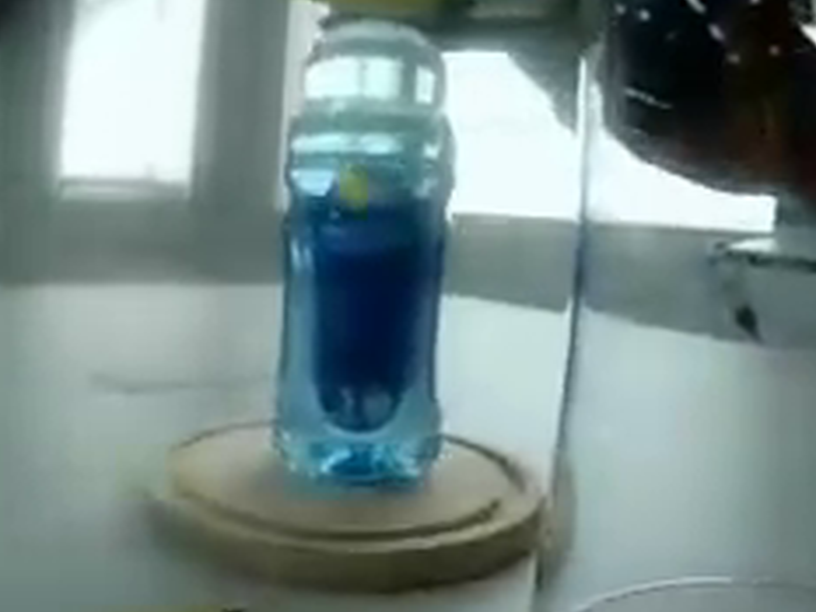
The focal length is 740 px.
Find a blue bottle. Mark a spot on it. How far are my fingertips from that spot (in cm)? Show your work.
Where the fingertips would meet: at (344, 590), depth: about 12.4 cm
Blue bottle: at (365, 141), depth: about 26.9 cm
Forward = object depth - fingertip depth = 26.9 - 12.4 = 14.5 cm
Right of the fingertips: about 0.5 cm
Down from the fingertips: about -11.1 cm
Total distance = sqrt(forward^2 + right^2 + down^2) = sqrt(14.5^2 + 0.5^2 + (-11.1)^2) = 18.3 cm
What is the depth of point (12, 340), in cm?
62.2
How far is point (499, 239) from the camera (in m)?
1.772
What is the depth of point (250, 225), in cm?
250.0
